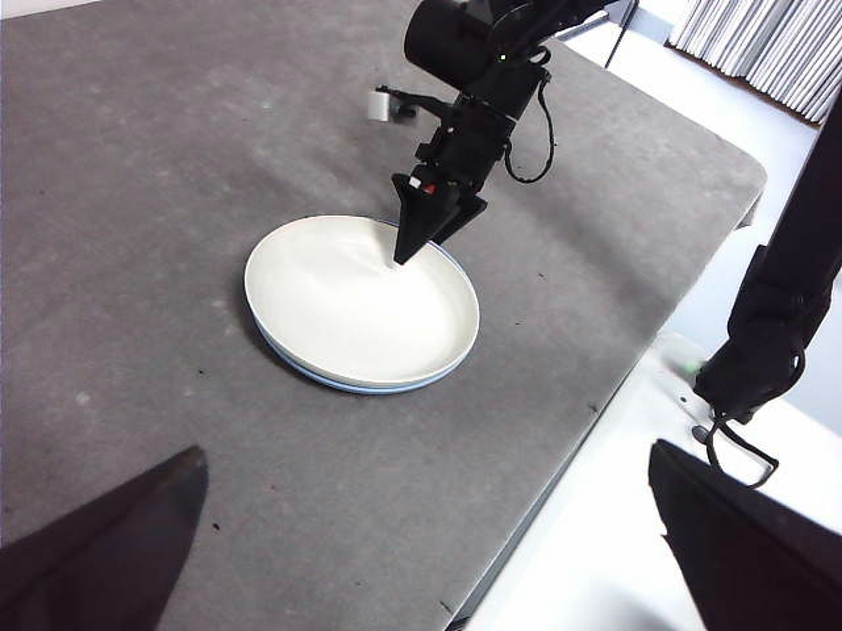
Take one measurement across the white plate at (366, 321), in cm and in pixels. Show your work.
Actual size ≈ 20.2 cm
Edge pixels: (252, 252), (468, 352)
Size in the image = sqrt((468 - 252)^2 + (352 - 252)^2) = 238 px
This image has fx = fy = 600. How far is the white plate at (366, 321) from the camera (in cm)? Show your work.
Depth = focal length * actual size / size in the image = 600 * 20.2 / 238 = 50.9 cm
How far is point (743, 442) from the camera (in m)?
0.543
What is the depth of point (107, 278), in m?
0.494
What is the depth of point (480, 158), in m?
0.502
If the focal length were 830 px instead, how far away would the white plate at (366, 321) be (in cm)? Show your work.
Depth = focal length * actual size / size in the image = 830 * 20.2 / 238 = 70.4 cm
